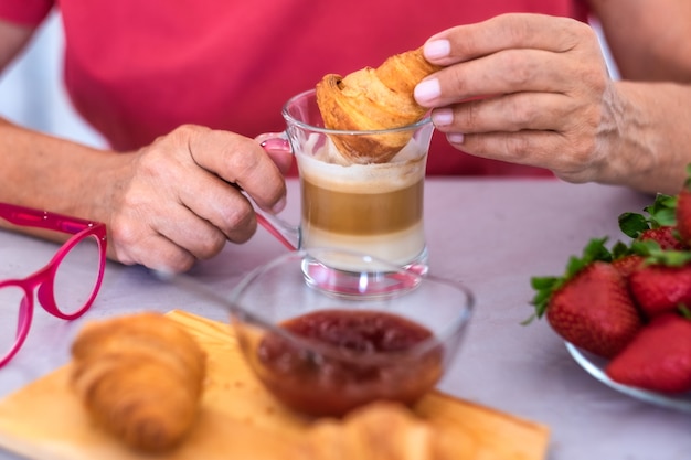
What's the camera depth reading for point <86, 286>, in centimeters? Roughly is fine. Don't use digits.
Seventy-nine centimetres.

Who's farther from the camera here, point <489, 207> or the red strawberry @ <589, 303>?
Point <489, 207>.

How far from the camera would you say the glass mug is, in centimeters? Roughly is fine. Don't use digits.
Seventy-six centimetres.

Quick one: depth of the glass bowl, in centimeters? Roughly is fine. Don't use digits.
Sixty-four centimetres.

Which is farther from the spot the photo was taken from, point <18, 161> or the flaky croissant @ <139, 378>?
Point <18, 161>.

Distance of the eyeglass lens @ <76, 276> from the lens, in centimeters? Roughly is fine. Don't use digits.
Eighty centimetres.

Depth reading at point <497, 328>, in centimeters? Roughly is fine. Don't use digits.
Seventy-four centimetres.

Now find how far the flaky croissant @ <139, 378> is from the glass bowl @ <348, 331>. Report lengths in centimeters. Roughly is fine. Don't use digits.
Ten centimetres.

